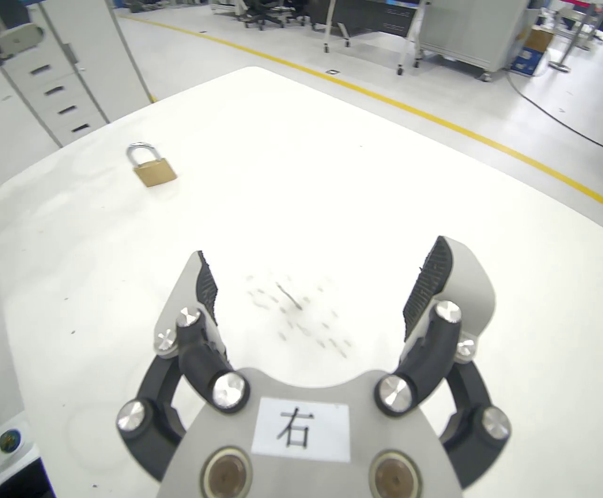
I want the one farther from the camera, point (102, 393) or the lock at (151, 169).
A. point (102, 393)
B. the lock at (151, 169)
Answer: B. the lock at (151, 169)
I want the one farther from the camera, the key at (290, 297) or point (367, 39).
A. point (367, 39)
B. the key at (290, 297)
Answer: A. point (367, 39)
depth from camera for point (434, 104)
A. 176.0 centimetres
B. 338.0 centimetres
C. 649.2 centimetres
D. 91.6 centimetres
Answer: A. 176.0 centimetres
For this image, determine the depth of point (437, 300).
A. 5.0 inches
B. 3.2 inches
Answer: B. 3.2 inches
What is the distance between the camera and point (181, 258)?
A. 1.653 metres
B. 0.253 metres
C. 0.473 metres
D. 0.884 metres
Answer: B. 0.253 metres
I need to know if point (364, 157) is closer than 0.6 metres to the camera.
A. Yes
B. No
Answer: A. Yes
